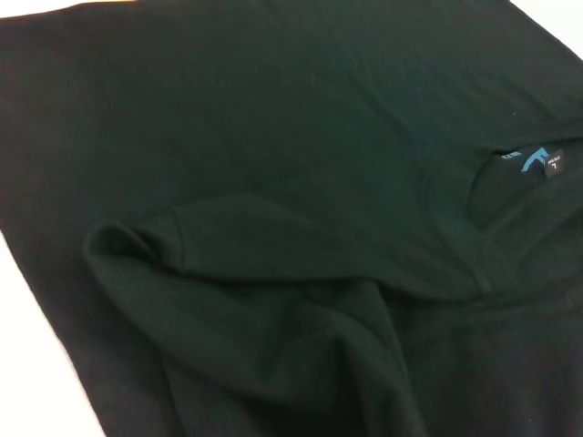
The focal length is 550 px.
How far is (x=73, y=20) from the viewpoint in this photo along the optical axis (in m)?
0.36

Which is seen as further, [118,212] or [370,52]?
[370,52]

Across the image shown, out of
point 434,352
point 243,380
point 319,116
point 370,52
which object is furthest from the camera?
point 370,52

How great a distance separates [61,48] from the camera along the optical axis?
1.113 feet

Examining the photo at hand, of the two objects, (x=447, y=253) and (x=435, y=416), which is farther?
(x=447, y=253)

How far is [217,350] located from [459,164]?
21.7 cm

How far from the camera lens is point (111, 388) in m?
0.22

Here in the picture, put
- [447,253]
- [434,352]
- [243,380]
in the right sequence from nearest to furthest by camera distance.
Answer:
1. [243,380]
2. [434,352]
3. [447,253]

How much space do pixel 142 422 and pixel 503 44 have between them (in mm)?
442

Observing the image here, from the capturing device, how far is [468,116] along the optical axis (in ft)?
1.34

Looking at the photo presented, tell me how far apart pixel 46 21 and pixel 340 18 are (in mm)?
222

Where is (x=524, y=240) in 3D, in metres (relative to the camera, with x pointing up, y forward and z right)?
(-0.011, 0.334, 0.143)

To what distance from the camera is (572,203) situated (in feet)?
1.21

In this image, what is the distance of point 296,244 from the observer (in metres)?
0.28

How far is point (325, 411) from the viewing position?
0.23 meters

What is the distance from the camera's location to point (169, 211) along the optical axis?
0.28 metres

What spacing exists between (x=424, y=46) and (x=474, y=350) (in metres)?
0.28

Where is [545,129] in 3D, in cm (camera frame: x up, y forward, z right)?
(7.0, 42.2, 19.6)

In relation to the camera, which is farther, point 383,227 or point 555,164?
point 555,164

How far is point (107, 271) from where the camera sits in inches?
9.63

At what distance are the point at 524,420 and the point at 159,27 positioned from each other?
320 mm

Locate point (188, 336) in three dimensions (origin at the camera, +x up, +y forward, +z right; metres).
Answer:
(-0.048, 0.234, -0.041)

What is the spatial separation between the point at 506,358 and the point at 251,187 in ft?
0.51
